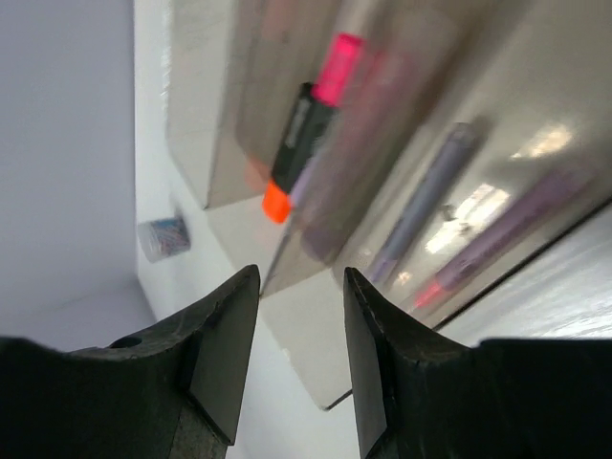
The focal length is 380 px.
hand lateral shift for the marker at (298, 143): Left 5 millimetres.
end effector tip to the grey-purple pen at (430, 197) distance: 80 millimetres.
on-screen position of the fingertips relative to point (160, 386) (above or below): Above.
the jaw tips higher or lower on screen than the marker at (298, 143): Lower.
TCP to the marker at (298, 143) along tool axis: 106 millimetres.
